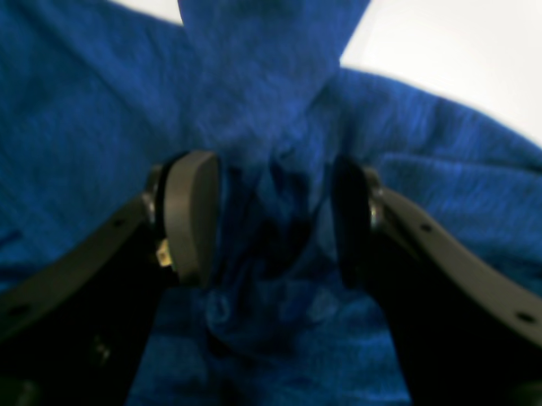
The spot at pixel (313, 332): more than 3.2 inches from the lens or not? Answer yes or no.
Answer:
yes
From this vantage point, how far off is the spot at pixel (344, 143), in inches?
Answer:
approximately 4.7 inches
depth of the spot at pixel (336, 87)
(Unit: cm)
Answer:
approximately 11.8 centimeters
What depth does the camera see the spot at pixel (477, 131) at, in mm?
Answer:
approximately 116 millimeters
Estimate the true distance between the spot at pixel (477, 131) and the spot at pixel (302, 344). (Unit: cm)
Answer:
approximately 10.6 centimeters
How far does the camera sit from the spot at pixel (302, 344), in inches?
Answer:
approximately 4.8 inches
